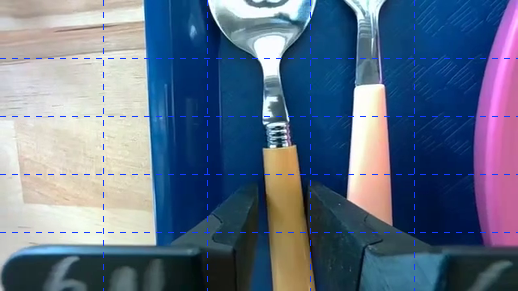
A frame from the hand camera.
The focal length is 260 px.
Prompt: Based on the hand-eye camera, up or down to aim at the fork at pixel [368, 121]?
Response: up

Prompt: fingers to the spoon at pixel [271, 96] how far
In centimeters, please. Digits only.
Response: 4.0

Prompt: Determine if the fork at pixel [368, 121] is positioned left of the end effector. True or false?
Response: False.

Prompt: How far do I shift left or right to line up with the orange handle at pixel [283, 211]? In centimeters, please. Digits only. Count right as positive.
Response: -0.2

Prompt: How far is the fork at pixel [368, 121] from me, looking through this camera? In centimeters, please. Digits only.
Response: 9.3

